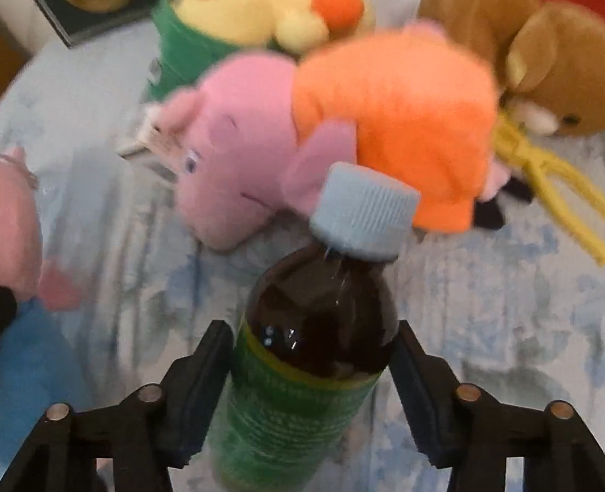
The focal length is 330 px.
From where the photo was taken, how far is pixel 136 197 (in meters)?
0.23

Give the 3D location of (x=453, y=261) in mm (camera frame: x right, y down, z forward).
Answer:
(93, 10, 192)

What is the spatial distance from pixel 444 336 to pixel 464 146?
0.358 ft

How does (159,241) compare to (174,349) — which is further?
(159,241)

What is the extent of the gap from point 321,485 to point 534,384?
0.14 m

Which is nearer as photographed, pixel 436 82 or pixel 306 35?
pixel 436 82

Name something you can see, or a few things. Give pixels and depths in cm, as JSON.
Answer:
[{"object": "brown bottle", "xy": [311, 347], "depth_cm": 9.0}, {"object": "worktop", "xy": [534, 330], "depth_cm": 17.0}]

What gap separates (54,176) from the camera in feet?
0.86

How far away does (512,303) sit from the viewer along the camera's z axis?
0.18m

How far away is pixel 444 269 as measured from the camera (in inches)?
7.53

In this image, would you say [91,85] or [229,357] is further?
[91,85]

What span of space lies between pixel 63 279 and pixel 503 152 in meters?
0.35

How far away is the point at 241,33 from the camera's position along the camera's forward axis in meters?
0.21

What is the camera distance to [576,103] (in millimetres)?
149

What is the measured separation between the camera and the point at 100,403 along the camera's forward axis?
0.19m

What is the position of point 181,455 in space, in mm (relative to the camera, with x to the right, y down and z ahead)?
(-28, 48, 61)

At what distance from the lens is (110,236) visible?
0.23 m

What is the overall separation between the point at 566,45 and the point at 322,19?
164 millimetres
